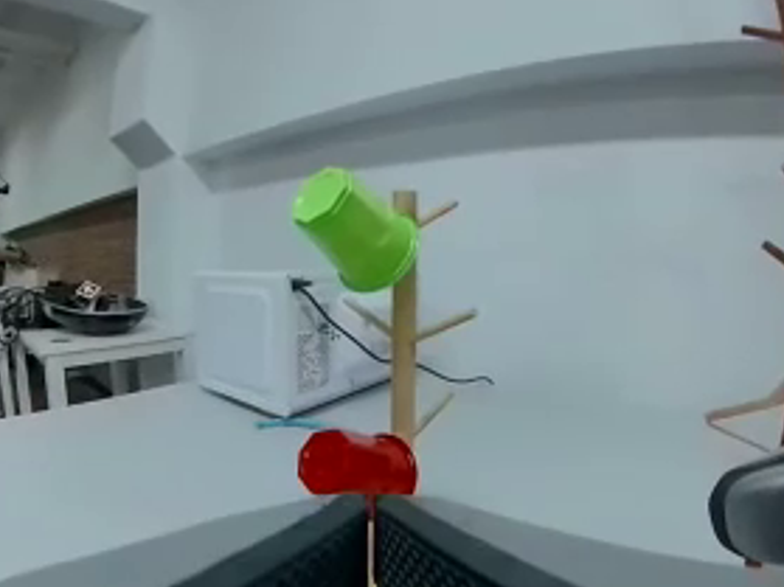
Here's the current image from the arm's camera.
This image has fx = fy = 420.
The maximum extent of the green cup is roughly 93 millimetres.
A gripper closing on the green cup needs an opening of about 54 millimetres.
